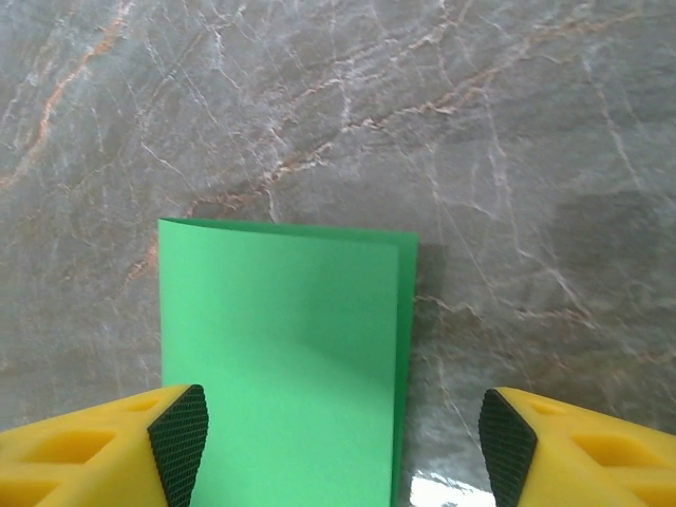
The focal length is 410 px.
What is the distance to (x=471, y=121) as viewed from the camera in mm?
102

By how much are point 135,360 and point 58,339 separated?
2.56 inches

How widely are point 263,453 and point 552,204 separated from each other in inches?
4.42

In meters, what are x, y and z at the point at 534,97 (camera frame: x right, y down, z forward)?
(0.044, -0.035, 0.094)

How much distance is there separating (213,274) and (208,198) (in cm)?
3.1

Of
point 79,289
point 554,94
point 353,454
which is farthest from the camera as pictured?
point 79,289

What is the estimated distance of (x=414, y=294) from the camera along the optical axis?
110 millimetres

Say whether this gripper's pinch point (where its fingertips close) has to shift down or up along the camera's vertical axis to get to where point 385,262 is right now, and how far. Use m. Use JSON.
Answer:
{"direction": "up", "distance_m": 0.032}

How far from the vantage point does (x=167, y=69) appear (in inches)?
6.33

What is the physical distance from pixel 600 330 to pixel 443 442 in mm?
47

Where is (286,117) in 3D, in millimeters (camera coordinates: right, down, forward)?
(-18, -42, 131)

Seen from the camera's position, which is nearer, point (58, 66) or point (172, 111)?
point (172, 111)

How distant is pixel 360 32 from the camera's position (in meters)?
0.117

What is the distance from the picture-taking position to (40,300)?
215 millimetres

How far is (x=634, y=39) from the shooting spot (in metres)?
0.085

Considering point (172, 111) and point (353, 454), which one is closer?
point (353, 454)

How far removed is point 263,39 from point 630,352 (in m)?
0.135

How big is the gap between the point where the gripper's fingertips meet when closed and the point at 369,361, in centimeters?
2.0

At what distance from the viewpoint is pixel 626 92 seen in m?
0.086

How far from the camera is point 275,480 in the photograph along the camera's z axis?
0.130 meters

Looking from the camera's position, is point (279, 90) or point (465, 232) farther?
point (279, 90)

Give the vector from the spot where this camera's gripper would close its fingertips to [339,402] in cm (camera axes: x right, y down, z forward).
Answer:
(-0.1, 0.8, 2.4)

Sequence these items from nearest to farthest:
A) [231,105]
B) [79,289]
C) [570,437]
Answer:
[570,437] → [231,105] → [79,289]

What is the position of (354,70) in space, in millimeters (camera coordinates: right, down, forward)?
(3, -52, 119)

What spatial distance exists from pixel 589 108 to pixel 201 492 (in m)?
0.169

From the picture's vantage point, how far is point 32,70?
0.218 meters

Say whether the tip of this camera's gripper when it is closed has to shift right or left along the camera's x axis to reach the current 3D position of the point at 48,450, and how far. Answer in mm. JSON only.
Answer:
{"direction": "left", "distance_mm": 48}
